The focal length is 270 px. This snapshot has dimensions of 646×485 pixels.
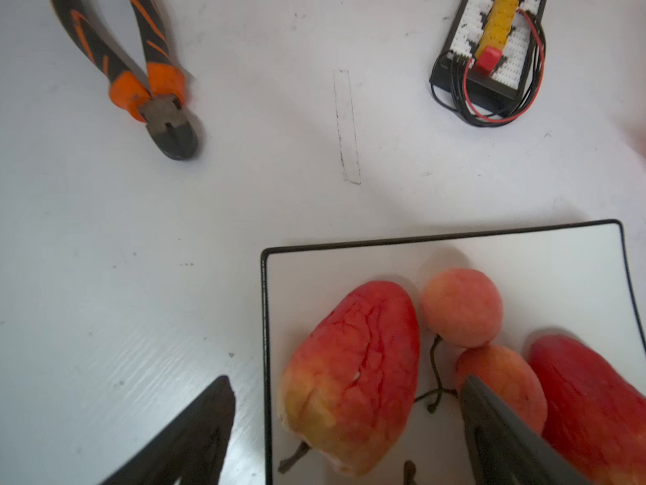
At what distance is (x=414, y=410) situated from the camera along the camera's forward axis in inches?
5.56

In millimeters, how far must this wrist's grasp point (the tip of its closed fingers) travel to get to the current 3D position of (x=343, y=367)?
11

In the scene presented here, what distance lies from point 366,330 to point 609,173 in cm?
23.1

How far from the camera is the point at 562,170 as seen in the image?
189 millimetres

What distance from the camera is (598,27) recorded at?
0.751ft

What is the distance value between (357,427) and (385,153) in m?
0.155

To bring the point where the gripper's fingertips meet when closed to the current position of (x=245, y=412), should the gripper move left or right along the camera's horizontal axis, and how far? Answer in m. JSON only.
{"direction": "left", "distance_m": 0.047}

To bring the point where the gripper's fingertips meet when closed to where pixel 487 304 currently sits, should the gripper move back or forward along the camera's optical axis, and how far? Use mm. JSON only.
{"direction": "forward", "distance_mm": 25}

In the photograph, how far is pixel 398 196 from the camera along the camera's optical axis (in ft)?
0.592

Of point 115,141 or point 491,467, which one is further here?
point 115,141

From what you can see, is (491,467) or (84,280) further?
(84,280)

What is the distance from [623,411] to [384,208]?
144 millimetres

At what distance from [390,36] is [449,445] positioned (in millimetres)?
270

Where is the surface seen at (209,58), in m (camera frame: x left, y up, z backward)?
(0.083, 0.127, -0.205)

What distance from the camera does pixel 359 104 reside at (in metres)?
0.199

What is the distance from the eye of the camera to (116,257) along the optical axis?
168 mm

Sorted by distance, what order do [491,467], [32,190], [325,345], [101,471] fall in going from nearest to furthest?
[491,467] < [325,345] < [101,471] < [32,190]

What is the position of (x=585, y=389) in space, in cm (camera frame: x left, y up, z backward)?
(-12.2, -6.4, -11.7)

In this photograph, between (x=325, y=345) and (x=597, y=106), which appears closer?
(x=325, y=345)

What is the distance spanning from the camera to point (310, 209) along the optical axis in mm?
177

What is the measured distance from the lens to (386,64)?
0.685ft

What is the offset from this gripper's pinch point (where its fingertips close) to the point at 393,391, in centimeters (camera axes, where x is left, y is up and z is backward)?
(-2.1, -0.7, -1.2)

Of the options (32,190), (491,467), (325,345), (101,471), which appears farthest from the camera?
(32,190)

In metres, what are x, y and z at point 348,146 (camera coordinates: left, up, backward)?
(-0.019, 0.063, -0.189)

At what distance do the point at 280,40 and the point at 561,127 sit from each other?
23.2 cm

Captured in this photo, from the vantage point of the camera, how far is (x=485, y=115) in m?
0.189
